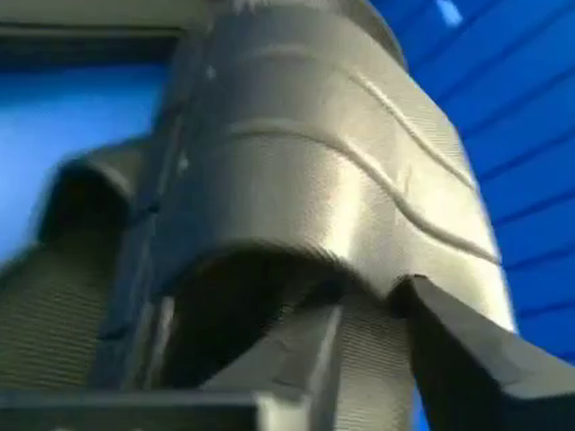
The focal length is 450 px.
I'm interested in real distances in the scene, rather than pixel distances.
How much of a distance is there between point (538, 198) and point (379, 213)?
260 mm

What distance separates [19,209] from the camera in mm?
190

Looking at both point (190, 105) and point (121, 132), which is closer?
point (190, 105)

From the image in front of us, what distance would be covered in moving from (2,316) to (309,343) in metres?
0.133

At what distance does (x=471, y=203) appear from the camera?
12.7 cm

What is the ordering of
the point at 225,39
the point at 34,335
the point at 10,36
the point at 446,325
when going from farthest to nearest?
the point at 10,36
the point at 34,335
the point at 225,39
the point at 446,325

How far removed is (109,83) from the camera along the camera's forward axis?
0.243 metres

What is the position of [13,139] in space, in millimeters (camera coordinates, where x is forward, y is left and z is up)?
(201, 116, 32)

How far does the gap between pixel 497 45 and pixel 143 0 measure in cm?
23.0

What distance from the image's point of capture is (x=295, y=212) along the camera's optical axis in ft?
0.300

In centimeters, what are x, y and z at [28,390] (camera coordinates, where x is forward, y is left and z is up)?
(15.2, 8.4, -5.7)

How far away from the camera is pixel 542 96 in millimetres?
290

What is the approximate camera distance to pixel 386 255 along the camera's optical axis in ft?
0.332

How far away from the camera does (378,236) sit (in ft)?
0.331

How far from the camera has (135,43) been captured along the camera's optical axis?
0.253 meters

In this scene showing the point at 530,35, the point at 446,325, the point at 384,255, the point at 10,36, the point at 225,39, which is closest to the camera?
the point at 446,325

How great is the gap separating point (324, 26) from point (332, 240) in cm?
6.0

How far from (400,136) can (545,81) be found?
23.2cm

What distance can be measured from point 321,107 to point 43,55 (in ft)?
0.595

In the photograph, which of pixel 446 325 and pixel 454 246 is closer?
pixel 446 325

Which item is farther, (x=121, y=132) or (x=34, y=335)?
(x=121, y=132)

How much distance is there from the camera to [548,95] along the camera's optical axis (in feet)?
0.940

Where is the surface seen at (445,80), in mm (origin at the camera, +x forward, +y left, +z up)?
(332, -122, 104)
